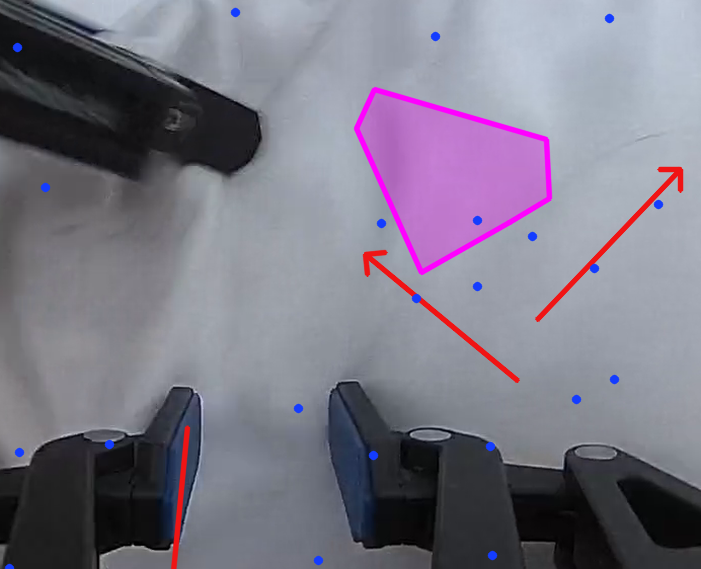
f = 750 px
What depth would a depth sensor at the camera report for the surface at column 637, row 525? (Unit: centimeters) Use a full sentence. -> Looking through the camera, the surface at column 637, row 525 is about 7.7cm away.
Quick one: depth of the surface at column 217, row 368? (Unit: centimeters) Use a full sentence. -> From the viewpoint of this photo, the surface at column 217, row 368 is 15.3cm away.
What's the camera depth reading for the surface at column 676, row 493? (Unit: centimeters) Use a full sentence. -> The camera is separated from the surface at column 676, row 493 by 8.5cm.
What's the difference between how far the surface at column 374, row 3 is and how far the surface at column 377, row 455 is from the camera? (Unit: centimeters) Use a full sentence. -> The surface at column 374, row 3 sits deeper in the scene than the surface at column 377, row 455, by 9.0cm.
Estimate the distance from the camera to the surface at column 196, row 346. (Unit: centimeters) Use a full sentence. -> Measured from the camera, the surface at column 196, row 346 is 15.5cm away.
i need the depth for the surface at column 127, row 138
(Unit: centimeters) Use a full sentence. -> The depth of the surface at column 127, row 138 is 14.4cm.
